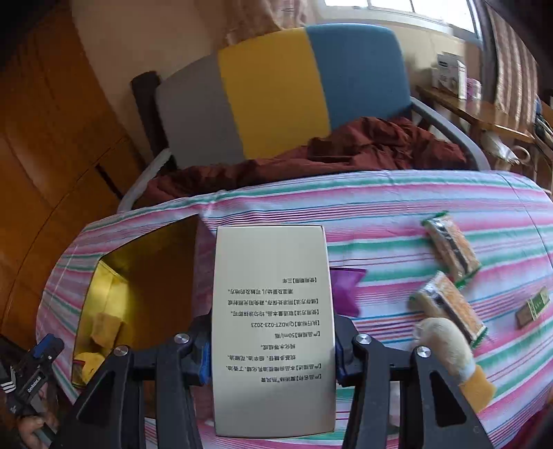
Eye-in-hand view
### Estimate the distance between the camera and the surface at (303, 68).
59.2cm

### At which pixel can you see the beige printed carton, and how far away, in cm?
(273, 327), 7.4cm

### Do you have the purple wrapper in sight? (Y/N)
Y

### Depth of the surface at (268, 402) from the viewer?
6.3cm

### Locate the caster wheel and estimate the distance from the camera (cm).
not in the image

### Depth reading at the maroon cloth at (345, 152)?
43.8cm

